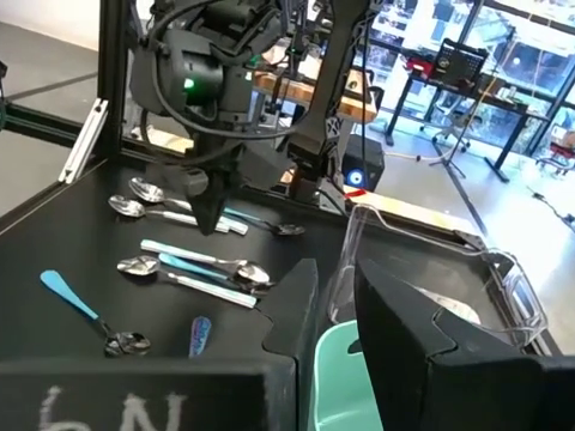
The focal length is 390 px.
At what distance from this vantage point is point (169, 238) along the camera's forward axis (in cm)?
56.9

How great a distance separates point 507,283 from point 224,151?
533 millimetres

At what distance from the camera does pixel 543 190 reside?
3872 mm

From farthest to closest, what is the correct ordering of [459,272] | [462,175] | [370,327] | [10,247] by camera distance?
[462,175], [459,272], [10,247], [370,327]

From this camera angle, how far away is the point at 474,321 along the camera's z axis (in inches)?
22.36

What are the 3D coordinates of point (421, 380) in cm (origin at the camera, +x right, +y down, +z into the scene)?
(2.2, 2.7, 6.2)

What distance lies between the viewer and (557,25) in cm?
359.2

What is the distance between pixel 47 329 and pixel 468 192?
3.64 metres

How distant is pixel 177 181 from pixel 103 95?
14.99 inches

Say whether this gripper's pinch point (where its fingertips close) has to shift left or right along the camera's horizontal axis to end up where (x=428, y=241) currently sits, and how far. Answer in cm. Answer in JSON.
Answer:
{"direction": "right", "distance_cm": 24.9}

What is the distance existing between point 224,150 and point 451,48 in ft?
12.66

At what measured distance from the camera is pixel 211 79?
37.0 centimetres

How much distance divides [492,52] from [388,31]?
1.07 m

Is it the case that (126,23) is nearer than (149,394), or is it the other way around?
(149,394)

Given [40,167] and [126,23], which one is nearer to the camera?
[126,23]

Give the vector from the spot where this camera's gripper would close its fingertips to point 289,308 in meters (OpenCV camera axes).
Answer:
(-0.016, 0.001, -0.034)

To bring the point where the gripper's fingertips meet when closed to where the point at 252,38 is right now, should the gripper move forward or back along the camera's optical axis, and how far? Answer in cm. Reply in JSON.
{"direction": "forward", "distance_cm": 26.7}

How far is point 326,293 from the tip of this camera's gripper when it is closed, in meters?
0.45

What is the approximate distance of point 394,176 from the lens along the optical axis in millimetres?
3308

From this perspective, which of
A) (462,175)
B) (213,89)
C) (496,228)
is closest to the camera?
(213,89)

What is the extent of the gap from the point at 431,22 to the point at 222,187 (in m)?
4.01

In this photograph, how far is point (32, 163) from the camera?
7.322ft

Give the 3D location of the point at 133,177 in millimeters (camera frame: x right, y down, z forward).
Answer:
(-264, -65, 679)

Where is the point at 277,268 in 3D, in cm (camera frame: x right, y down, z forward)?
(-1.4, 7.8, 57.1)

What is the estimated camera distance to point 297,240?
64.6cm

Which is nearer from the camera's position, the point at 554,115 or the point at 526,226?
the point at 526,226

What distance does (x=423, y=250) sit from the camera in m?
0.71
